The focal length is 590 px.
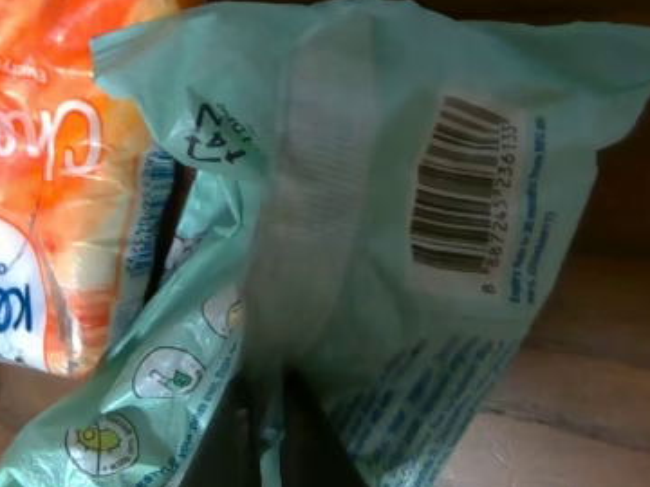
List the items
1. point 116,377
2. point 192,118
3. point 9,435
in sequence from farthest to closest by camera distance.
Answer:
point 9,435
point 116,377
point 192,118

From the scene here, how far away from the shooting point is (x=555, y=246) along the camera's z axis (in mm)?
83

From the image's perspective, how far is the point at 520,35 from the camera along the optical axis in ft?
0.28

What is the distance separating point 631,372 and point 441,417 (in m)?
0.04

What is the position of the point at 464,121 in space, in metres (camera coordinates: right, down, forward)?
(0.018, -0.016, 0.077)

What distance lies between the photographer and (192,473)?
2.57 inches

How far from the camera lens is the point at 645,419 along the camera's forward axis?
0.11m

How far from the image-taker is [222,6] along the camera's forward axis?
0.249 ft

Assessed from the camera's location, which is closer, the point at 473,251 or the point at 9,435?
the point at 473,251

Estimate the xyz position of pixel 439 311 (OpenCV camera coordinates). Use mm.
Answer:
(15, 9, 82)

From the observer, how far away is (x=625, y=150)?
0.10 m

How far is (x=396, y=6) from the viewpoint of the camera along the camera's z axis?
0.08m

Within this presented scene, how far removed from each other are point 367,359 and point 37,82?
0.07 meters

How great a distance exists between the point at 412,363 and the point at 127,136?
2.14 inches

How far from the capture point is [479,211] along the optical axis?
0.08m

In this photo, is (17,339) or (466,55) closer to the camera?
(466,55)

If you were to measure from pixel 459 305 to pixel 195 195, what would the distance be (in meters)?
0.05

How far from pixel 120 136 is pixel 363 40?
0.04 meters

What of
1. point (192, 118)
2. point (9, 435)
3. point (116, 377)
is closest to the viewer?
point (192, 118)

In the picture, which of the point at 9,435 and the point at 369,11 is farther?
the point at 9,435

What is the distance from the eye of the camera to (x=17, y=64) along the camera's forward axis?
0.08 meters

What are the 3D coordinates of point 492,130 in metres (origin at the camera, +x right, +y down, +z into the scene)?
(0.021, -0.015, 0.078)

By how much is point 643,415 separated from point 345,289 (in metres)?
0.06
